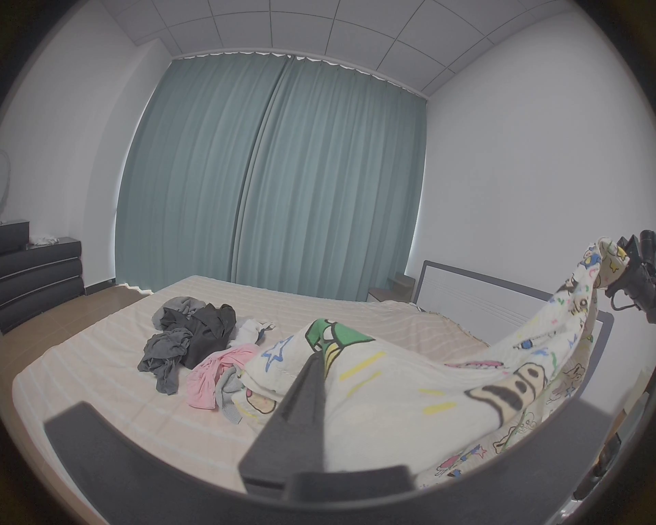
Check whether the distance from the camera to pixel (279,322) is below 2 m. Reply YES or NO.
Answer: YES
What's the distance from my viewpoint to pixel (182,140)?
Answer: Approx. 1.23 m
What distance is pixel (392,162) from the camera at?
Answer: Approx. 1.61 m
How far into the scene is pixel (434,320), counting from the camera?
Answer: Approx. 1.01 m
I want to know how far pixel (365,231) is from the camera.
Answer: Approx. 1.67 m
